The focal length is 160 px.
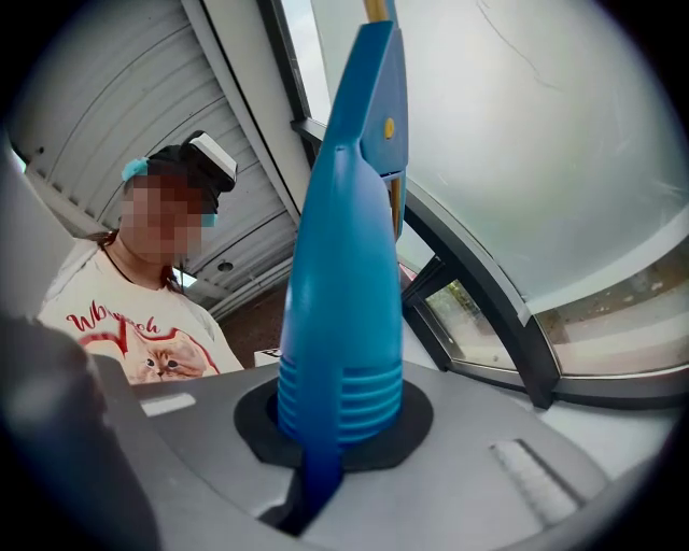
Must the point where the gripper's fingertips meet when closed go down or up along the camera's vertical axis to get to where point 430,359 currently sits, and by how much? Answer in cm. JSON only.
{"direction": "down", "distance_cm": 69.0}

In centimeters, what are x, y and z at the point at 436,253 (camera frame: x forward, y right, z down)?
(53.9, 34.4, -5.3)

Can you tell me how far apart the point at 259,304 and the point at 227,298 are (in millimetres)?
571

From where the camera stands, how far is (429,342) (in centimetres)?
115.3

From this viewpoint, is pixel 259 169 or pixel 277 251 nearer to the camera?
pixel 259 169

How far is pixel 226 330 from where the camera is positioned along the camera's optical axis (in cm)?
246.4

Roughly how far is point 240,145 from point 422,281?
73.66 inches

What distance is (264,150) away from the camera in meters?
1.204

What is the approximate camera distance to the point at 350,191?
5.4cm

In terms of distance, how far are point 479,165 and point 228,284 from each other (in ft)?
11.522

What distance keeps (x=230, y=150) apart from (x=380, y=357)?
1.906 m

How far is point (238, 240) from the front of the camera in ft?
6.841

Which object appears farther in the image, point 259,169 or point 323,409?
point 259,169

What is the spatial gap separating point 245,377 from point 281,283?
9.212 ft

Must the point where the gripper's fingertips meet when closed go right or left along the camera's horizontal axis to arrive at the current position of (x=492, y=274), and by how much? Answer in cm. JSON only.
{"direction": "right", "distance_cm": 50.1}

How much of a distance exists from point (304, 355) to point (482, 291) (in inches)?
23.14

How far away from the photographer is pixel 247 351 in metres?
2.296

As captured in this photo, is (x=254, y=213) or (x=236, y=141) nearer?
(x=236, y=141)

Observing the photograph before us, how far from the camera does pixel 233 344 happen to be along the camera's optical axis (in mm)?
2356

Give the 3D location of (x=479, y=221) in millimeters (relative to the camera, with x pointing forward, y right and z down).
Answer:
(419, 442, -150)

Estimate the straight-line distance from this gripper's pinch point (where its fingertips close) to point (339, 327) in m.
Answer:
0.065

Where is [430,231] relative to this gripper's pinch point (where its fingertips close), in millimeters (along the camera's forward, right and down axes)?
(416, 317, -180)

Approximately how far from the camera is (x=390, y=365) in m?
0.055

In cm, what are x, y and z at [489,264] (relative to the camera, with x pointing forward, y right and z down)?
(43.4, 49.3, -1.3)

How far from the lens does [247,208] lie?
5.827ft

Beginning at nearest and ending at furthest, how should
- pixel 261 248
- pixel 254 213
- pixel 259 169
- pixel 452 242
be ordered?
pixel 452 242 → pixel 259 169 → pixel 254 213 → pixel 261 248

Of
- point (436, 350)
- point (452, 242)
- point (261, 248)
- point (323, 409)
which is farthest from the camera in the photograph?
point (261, 248)
